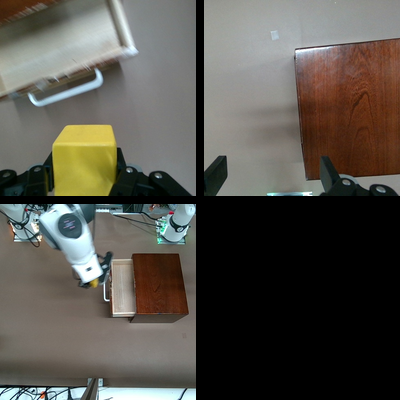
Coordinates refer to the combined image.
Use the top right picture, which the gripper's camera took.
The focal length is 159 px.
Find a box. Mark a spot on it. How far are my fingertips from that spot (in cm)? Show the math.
Where the fingertips would meet: at (273, 159), depth: about 16.4 cm
Box: at (354, 108), depth: about 38.2 cm
Ahead = object depth - fingertip depth = 38.2 - 16.4 = 21.8 cm
Right of the fingertips: about 18.1 cm
Down from the fingertips: about -4.2 cm
Total distance = sqrt(ahead^2 + right^2 + down^2) = sqrt(21.8^2 + 18.1^2 + (-4.2)^2) = 28.6 cm
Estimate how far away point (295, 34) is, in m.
0.549
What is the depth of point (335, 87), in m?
0.373
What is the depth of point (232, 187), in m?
0.675
